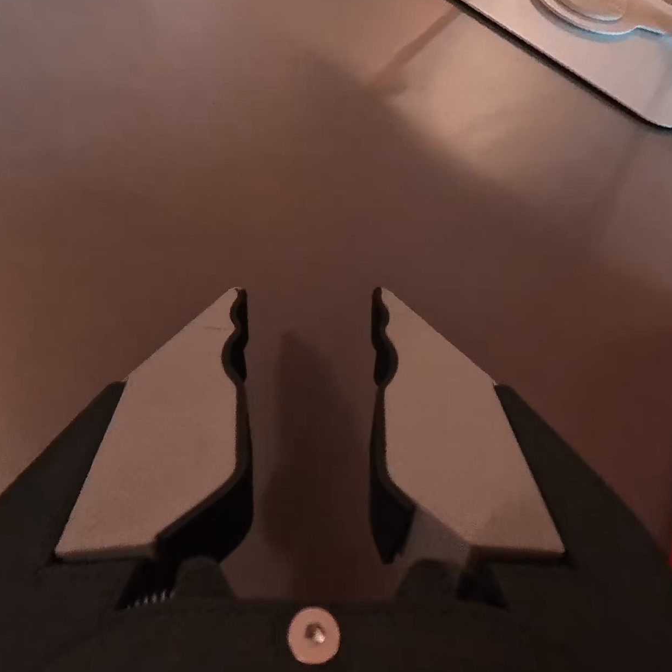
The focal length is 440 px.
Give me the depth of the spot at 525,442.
Close to 8.2 cm.

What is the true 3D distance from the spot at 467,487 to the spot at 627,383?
~17.2 cm

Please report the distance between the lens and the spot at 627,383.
That's 20.6 cm.

